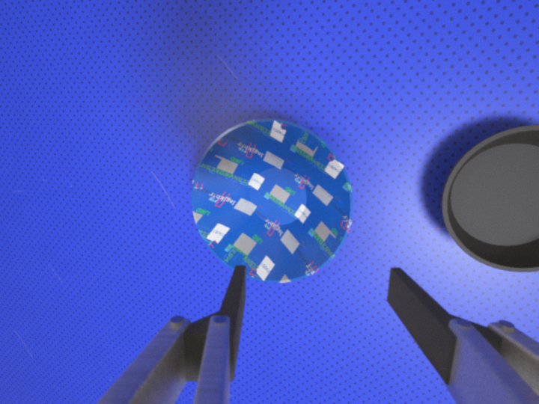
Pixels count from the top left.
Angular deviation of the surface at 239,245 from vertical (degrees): 46°
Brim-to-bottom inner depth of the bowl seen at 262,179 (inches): 1.8 inches
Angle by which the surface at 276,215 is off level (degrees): 0°
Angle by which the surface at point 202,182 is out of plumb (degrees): 43°
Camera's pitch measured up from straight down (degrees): 19°
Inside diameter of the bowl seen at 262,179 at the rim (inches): 6.2 inches
